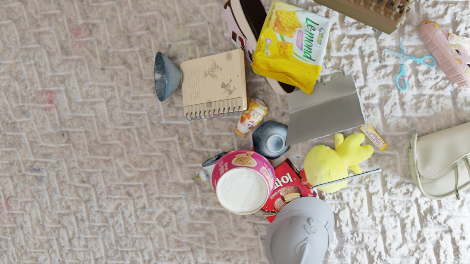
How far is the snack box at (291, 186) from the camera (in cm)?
112.4
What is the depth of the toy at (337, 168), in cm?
105.0
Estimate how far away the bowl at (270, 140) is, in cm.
106.8
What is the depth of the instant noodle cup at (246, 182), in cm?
105.8
